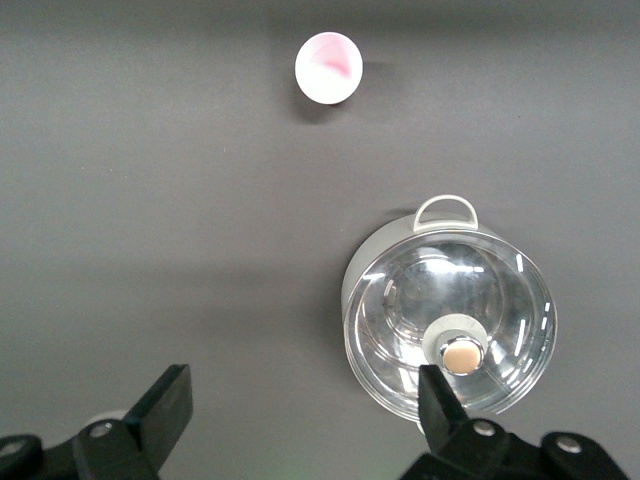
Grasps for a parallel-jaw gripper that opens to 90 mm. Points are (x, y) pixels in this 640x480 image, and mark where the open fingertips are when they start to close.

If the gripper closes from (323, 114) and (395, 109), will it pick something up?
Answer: No

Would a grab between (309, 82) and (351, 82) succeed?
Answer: No

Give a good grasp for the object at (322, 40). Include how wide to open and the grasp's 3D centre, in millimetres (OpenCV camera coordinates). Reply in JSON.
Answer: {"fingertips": [[296, 85], [365, 73]], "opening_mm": 90, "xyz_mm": [10, -208, 496]}

